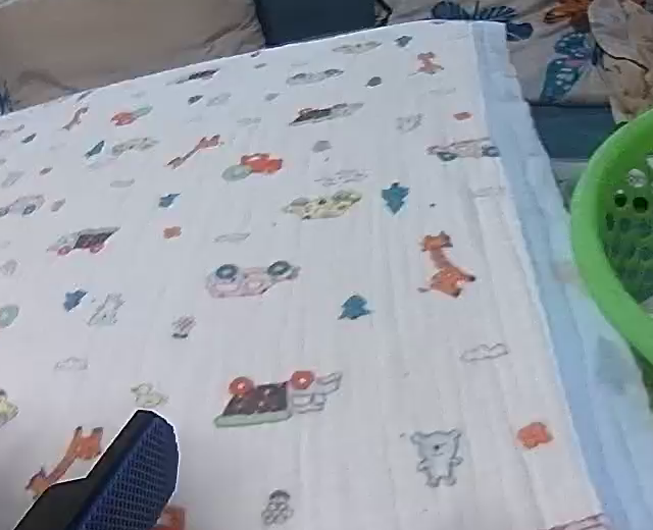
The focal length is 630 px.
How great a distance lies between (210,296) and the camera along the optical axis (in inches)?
13.58

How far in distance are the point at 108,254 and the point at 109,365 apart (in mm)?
106

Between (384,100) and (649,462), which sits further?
(384,100)

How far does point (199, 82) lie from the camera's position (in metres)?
0.623

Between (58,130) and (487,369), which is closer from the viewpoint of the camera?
(487,369)

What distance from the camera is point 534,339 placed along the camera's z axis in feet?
0.885

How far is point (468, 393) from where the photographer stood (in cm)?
25.6

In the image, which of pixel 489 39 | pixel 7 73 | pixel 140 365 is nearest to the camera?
pixel 140 365

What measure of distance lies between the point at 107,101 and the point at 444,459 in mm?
561

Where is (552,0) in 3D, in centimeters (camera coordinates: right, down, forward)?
(42.5, -51.6, 108.7)

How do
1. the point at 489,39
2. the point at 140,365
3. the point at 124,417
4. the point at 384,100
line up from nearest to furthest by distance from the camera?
the point at 124,417, the point at 140,365, the point at 384,100, the point at 489,39

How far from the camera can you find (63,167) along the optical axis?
20.98 inches

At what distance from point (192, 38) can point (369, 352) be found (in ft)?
3.557

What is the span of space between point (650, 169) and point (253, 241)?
0.246 m

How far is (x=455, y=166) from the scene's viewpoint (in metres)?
0.393

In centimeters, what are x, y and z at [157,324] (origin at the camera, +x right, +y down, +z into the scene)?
(-9.3, 3.3, 33.5)

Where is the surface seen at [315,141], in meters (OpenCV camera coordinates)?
(-0.009, -0.091, 0.461)

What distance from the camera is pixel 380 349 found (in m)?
0.288

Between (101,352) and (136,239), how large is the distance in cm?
10.3

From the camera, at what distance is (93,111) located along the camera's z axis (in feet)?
2.068

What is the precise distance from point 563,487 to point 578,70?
99.1 cm

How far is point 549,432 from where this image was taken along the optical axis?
0.757 feet

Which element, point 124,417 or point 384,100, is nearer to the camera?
point 124,417
